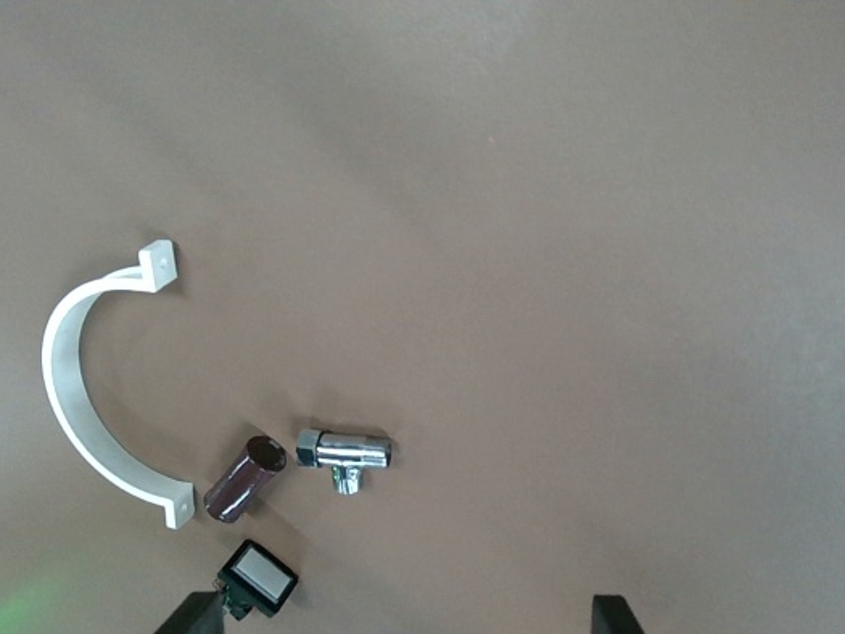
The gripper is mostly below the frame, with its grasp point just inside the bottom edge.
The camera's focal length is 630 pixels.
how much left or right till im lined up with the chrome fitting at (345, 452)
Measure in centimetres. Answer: Looks like 5.3 centimetres to the left.
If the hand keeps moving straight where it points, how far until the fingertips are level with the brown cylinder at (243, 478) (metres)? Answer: Still 0.239 metres.
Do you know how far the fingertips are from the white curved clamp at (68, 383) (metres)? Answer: 0.362 metres.
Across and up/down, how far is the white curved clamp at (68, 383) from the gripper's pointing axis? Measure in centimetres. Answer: The gripper should go 24.7 centimetres to the left and 4.6 centimetres up.
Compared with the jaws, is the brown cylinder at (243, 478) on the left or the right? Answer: From what I can see, left.
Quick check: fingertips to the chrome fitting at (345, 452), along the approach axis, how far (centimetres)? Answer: Close to 22.4 centimetres.
